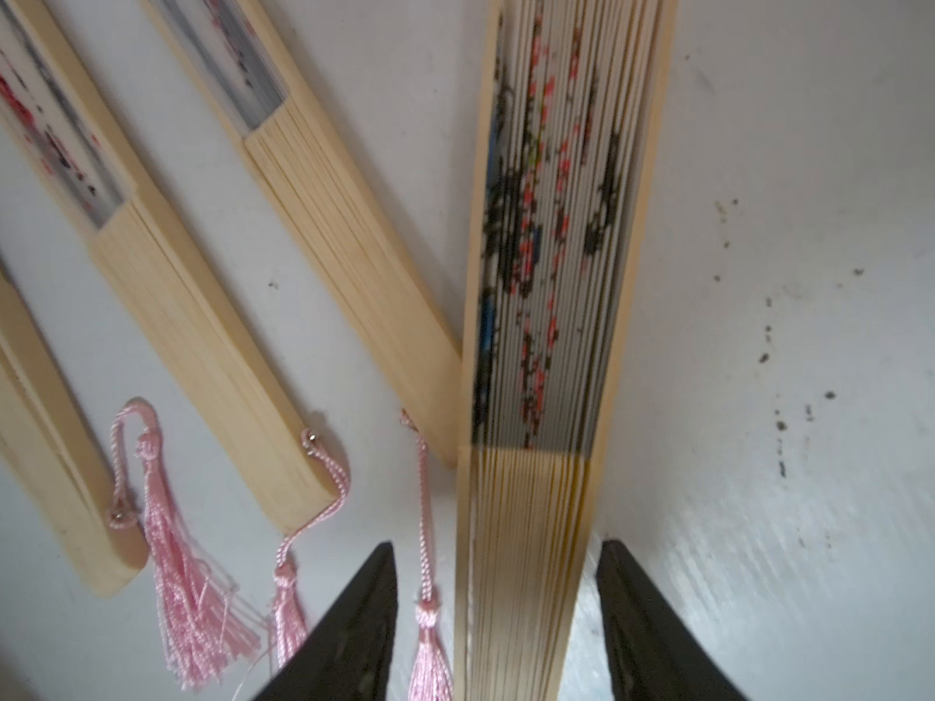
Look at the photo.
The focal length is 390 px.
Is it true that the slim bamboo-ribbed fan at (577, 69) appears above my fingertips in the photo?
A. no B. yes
B
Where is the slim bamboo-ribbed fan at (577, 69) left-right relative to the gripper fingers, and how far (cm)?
right: 1.8 centimeters
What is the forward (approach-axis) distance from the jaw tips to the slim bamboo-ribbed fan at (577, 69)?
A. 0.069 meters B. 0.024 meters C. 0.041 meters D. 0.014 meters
C
